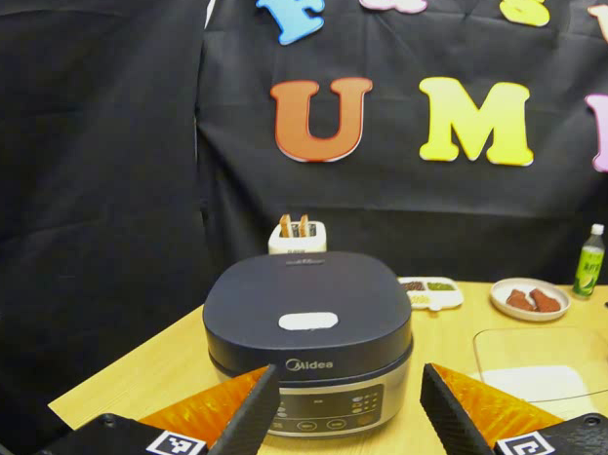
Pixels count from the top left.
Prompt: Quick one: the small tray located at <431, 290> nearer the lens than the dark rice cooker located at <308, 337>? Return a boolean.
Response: false

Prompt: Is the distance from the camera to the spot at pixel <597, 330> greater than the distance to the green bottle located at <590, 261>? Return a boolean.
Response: false

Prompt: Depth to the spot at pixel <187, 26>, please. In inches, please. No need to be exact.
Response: 34 in

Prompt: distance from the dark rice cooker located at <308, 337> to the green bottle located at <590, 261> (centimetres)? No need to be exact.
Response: 68 cm

